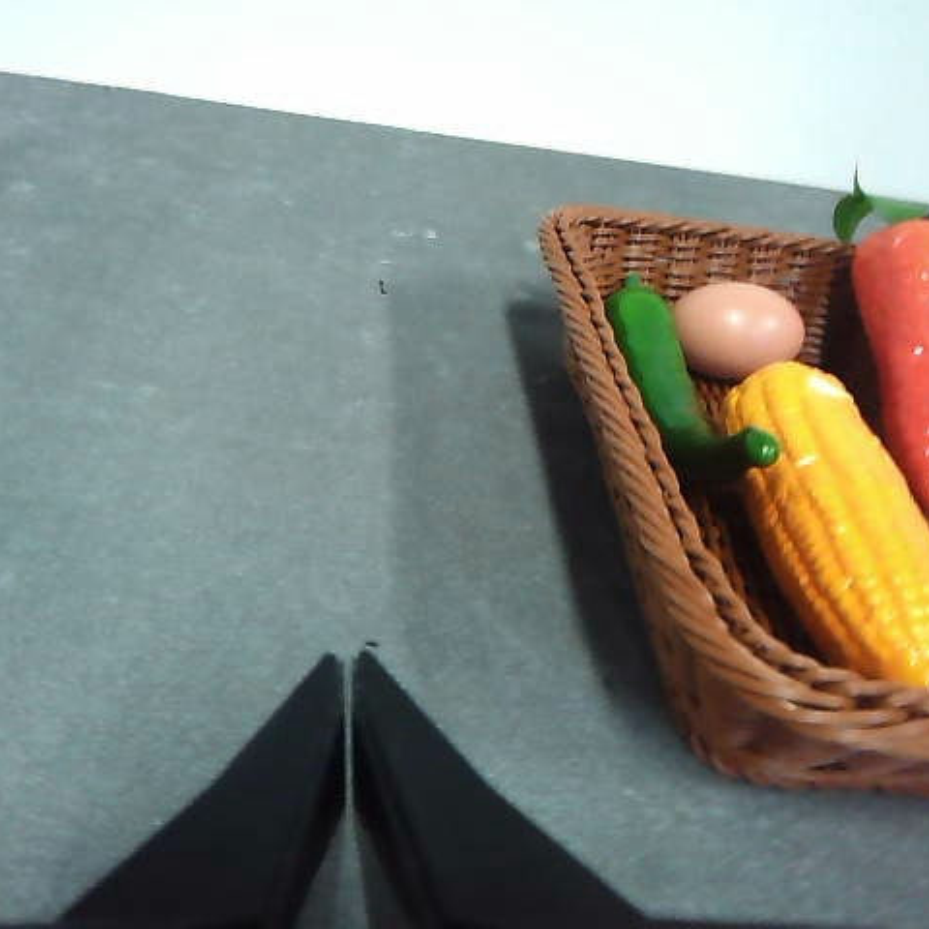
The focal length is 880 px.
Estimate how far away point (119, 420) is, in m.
0.354
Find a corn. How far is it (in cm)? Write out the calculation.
Position in the image: (858, 560)
Edge pixels: (776, 576), (912, 497)
Size in the image = √((912 − 776)² + (576 − 497)²) = 157 px
True size ≈ 4.7 cm
Depth = focal length × true size / size in the image = 880 × 4.7 / 157 = 26.3 cm
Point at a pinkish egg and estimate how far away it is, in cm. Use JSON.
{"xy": [736, 328], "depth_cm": 39.6}
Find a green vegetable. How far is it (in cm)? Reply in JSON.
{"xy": [703, 453], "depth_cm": 30.6}
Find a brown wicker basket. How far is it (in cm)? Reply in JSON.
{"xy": [780, 717], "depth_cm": 19.8}
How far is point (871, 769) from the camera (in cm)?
23.4
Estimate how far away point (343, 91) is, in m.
0.704
